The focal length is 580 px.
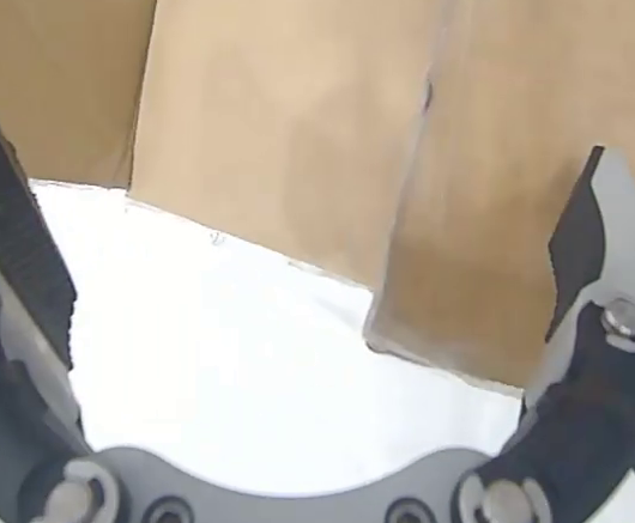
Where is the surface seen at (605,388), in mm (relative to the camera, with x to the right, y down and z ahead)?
(38, 17, 82)

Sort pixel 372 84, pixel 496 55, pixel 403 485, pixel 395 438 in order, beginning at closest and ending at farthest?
pixel 403 485
pixel 496 55
pixel 372 84
pixel 395 438

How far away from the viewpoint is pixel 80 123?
215 millimetres

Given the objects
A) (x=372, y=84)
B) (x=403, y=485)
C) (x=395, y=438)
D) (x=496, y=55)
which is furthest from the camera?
(x=395, y=438)

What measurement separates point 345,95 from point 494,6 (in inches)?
2.30

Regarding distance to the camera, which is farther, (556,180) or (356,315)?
(356,315)

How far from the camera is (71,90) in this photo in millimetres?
208

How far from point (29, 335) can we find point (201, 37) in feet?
0.511

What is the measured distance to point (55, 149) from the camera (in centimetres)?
21.1

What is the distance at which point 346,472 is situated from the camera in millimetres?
396

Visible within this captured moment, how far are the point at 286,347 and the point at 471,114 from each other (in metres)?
0.283

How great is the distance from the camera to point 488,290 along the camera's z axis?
0.154m

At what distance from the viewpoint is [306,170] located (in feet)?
0.638

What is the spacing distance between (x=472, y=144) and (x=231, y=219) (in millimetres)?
99

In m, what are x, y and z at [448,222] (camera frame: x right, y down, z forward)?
(0.034, -0.010, 0.153)

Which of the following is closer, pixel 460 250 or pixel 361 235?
pixel 460 250

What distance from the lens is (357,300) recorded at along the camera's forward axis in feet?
1.241

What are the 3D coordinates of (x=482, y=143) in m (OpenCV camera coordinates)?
(0.043, -0.030, 0.146)

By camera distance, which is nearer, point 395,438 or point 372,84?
point 372,84

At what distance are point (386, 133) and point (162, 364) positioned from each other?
0.332 metres

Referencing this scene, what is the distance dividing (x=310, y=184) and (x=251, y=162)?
2.6 centimetres

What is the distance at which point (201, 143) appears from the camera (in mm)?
215

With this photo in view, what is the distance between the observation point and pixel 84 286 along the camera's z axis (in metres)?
0.485
